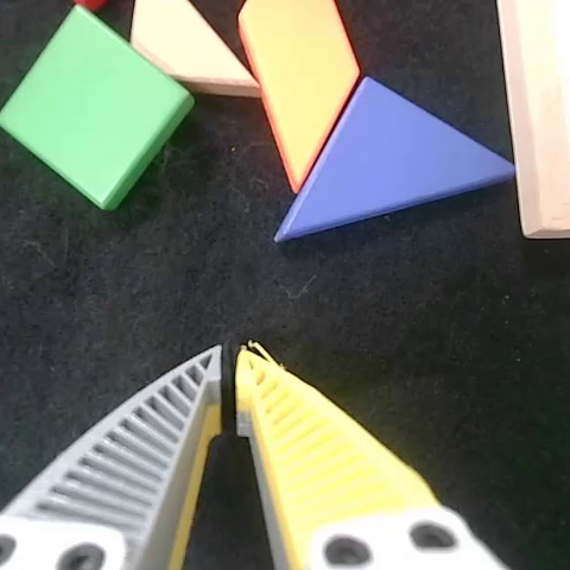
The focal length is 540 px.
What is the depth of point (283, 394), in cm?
11.2
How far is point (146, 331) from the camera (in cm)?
13.6
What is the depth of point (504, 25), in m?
0.14
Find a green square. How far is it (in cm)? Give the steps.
Pixel: (95, 103)
Opposite edges: (35, 61), (155, 157)
Size in pixels = sqrt((155 - 35)**2 + (157 - 61)**2) = 154 px
Real size ~ 3.6 cm
Depth = focal length * real size / size in pixels = 540 * 3.6 / 154 = 12.6 cm
